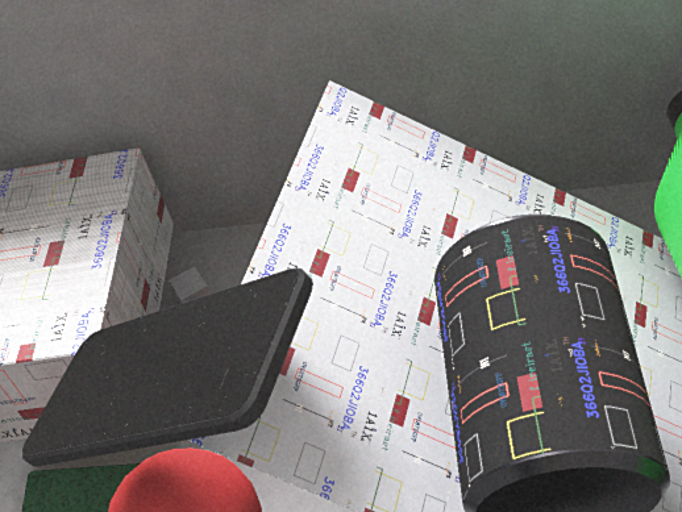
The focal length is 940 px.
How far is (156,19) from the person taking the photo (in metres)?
0.501

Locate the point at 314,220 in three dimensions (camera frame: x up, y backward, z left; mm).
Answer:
(16, -426, 12)

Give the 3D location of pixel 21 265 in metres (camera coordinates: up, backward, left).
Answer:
(-0.005, -0.513, 0.174)

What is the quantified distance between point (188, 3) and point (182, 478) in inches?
9.56

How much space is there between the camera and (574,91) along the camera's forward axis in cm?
55.9

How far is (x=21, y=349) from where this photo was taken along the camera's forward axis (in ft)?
1.535

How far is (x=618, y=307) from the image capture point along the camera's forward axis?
36.0 cm

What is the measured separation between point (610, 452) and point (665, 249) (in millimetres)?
213

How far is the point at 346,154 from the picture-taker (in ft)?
1.493

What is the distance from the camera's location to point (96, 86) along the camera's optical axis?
0.538 m

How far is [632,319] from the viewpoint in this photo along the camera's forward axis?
0.460m

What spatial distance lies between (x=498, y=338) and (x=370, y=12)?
0.755 ft

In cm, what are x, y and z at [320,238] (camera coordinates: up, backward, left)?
(0.8, -42.2, 0.9)

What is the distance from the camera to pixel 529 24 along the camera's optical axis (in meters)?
0.516

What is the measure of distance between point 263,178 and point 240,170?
17 millimetres

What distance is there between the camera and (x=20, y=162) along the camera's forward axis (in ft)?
1.925

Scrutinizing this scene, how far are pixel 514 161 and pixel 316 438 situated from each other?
300 mm
